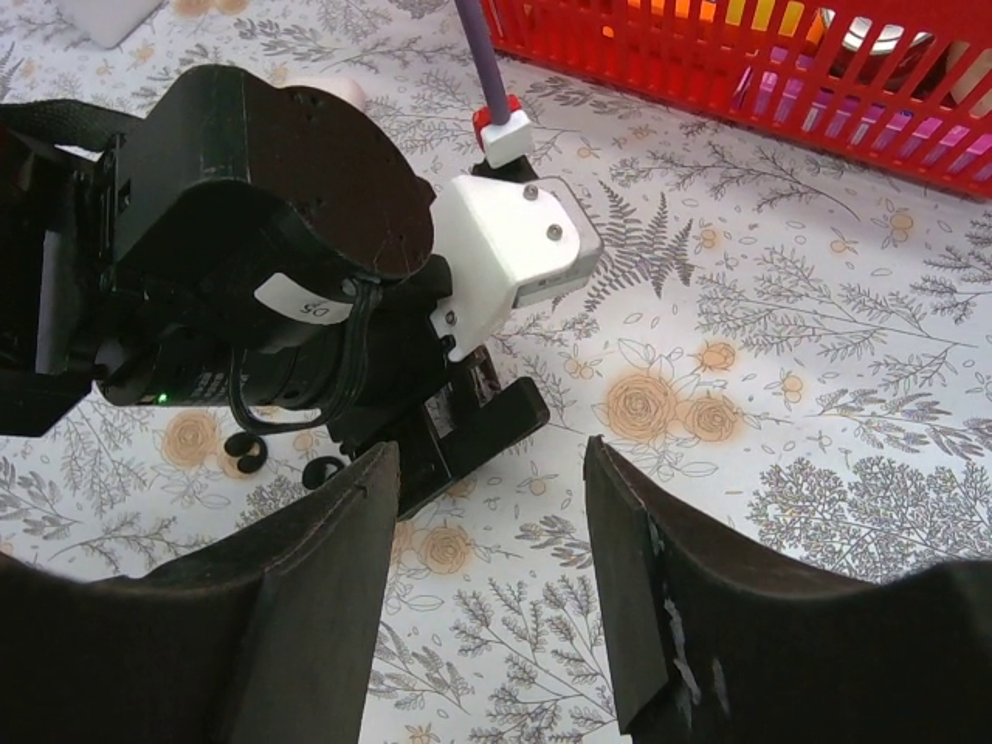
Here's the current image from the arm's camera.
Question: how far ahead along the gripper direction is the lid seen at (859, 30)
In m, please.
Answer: 0.254 m

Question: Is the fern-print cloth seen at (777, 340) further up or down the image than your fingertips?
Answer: up

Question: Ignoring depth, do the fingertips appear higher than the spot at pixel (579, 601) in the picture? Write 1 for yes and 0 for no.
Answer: 1

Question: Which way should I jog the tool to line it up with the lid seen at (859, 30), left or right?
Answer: right

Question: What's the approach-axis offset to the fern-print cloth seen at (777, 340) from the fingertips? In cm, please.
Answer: 17.1 cm

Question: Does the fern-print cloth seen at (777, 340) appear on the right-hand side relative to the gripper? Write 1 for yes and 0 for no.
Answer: 1

